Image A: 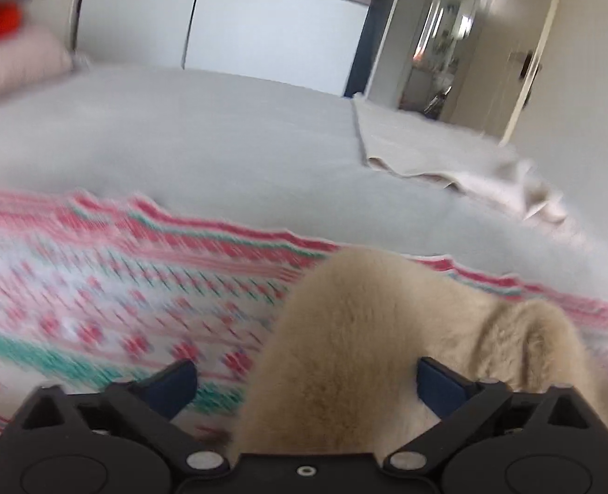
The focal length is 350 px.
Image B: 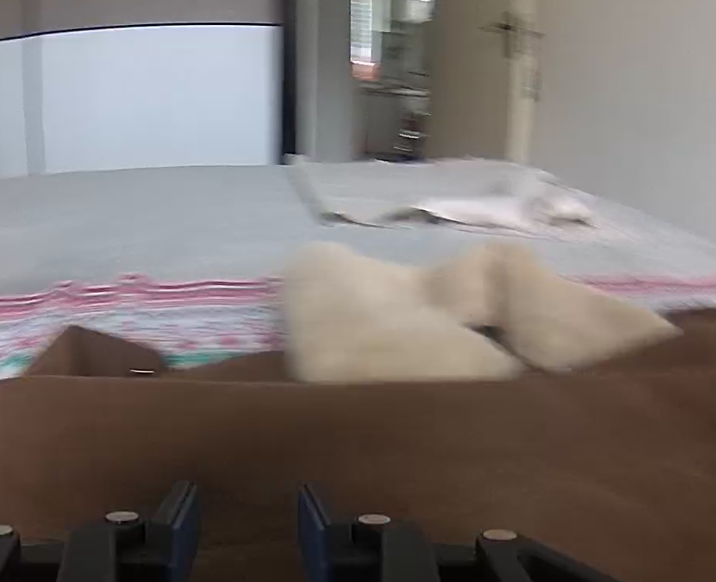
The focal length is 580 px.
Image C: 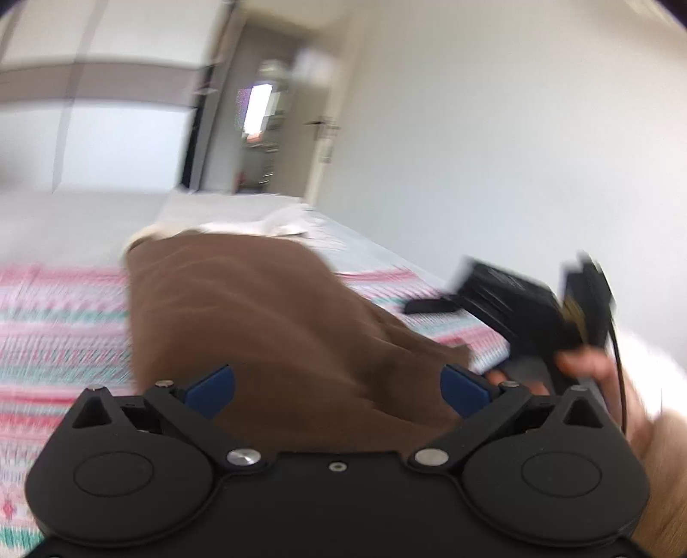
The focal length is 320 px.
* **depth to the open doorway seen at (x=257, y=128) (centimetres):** 343.1
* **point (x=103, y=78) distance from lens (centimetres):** 118.6
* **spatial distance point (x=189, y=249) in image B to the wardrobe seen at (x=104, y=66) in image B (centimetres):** 149.9
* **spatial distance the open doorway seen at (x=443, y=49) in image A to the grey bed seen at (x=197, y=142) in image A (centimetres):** 364.7
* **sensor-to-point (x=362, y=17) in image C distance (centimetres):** 163.9
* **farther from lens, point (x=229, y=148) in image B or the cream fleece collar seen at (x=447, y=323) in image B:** point (x=229, y=148) in image B
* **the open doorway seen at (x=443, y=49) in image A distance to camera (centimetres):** 302.5
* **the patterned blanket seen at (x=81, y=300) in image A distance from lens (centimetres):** 16.2
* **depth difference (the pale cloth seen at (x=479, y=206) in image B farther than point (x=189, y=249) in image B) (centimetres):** 19.7
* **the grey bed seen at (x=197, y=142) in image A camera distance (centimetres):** 40.4
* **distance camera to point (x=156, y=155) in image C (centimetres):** 161.7
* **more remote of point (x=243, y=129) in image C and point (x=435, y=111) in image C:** point (x=243, y=129) in image C
